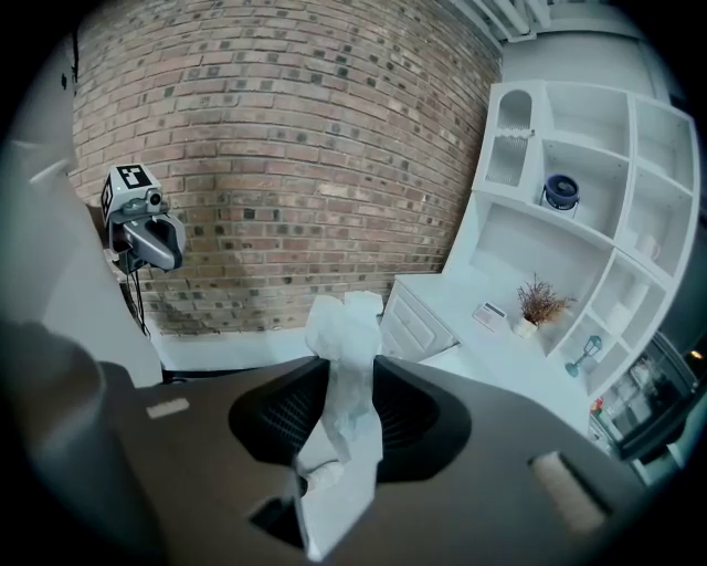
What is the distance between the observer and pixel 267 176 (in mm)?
501

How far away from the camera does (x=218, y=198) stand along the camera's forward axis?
0.465m

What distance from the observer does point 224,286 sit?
2.093 ft

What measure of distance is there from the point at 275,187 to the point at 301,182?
0.313 feet

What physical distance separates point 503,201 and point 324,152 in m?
0.910

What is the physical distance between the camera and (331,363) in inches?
3.86

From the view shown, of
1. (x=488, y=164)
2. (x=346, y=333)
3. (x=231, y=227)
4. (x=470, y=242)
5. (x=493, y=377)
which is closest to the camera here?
(x=346, y=333)

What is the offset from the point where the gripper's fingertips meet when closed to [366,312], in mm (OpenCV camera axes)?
(15, -30, 3)

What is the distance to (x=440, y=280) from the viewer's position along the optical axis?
86.2 centimetres

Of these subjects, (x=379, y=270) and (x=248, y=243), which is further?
(x=379, y=270)

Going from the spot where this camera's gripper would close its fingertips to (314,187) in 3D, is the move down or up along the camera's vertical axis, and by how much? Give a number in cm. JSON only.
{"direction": "up", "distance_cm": 40.2}

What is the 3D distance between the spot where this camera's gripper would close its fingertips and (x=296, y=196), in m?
0.635

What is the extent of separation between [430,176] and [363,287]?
27.71 inches

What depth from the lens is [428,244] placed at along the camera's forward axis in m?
0.979

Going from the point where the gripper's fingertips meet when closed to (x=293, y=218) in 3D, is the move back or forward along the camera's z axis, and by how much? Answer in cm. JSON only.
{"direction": "forward", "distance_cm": 51.1}

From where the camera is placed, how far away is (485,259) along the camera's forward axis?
0.915 metres

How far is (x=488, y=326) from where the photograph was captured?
0.551m

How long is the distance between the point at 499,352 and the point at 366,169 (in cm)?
87.0

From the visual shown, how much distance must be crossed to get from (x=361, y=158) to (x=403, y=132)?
0.242 metres

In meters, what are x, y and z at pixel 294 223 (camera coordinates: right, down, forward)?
(-0.242, -0.218, 0.631)

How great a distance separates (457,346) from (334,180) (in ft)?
2.551

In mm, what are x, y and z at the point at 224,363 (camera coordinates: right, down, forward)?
(-782, 513, 790)

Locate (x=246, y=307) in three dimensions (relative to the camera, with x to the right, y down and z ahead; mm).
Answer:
(-533, 147, 735)

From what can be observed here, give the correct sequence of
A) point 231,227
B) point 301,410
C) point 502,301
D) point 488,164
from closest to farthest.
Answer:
point 301,410 → point 231,227 → point 488,164 → point 502,301

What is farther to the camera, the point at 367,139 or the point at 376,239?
the point at 376,239

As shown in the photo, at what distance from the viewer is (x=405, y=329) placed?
2.477ft

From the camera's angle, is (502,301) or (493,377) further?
(502,301)
